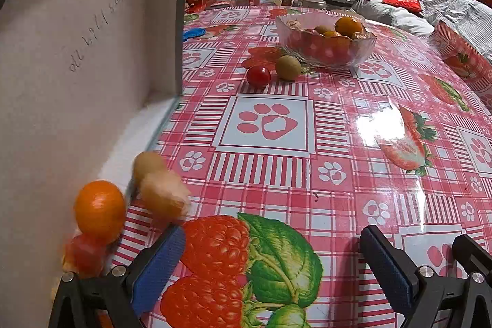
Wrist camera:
- Planning a pinch grasp: is the red tomato narrower than the 50 millimetres finger gap? (Y/N)
- Y.
- Is the red tomato farther from the camera than the blurred pale fruit, or is it the other way around?
- The red tomato.
- Give the 3D distance separating the blurred pale fruit at (163, 194) and the brown kiwi at (288, 67).
- 162 millimetres.
- Work out how far the brown kiwi is from the camera's viewpoint.
- 192 millimetres.
